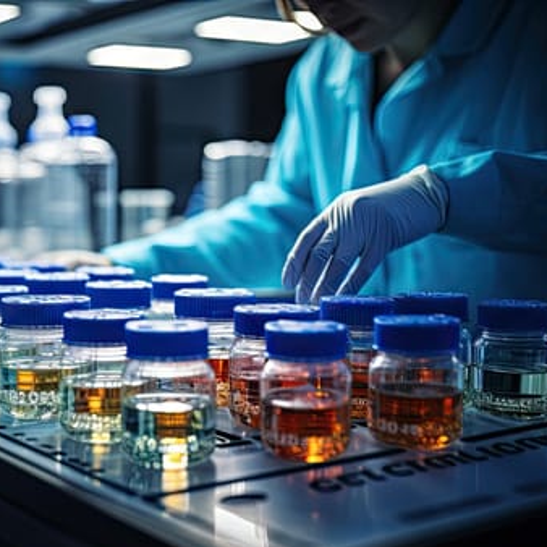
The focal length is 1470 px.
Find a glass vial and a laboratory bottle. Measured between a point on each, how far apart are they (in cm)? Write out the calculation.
Glass vial: pixel (167, 394), depth ≈ 118.3 cm
Laboratory bottle: pixel (54, 178), depth ≈ 222.8 cm
Gap across the image ≈ 30.0 cm
Depth gap = 222.8 − 118.3 = 104.5 cm
Total distance = √(gap across the image² + depth gap²) = √(30.0² + 104.5²) = 108.7 cm
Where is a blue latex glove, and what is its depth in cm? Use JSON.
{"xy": [363, 233], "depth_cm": 138.5}
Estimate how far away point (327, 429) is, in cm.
115.5
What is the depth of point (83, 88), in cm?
298.8
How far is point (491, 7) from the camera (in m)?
1.550
